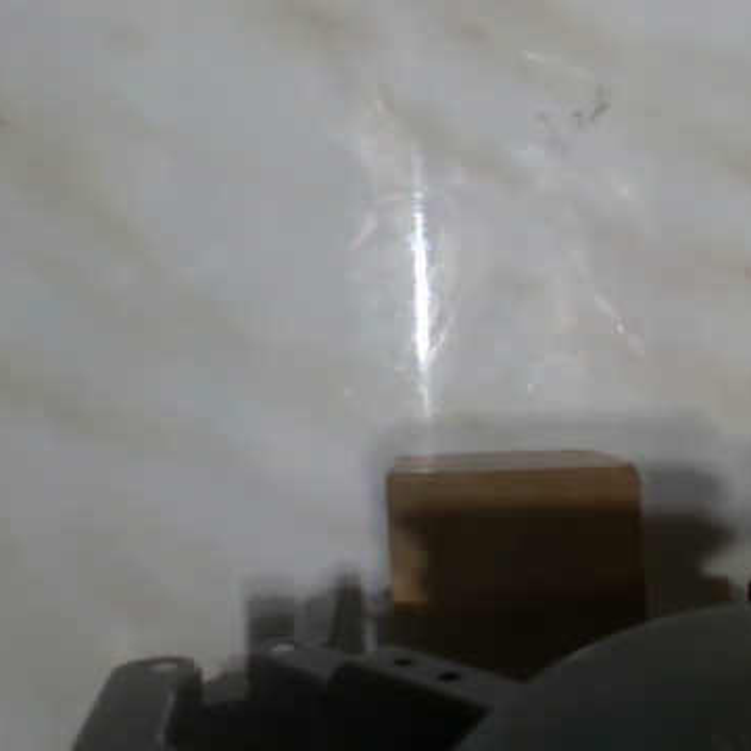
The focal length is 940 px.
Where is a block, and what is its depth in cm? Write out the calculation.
Pixel: (516, 524)
Edges: (390, 570), (642, 562)
Size in the image = √((642 - 390)² + (570 - 562)²) = 252 px
True size ≈ 5.6 cm
Distance = focal length × true size / size in the image = 940 × 5.6 / 252 = 20.9 cm
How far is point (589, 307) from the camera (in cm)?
27.2
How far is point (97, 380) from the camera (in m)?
0.280
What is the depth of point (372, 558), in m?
0.273
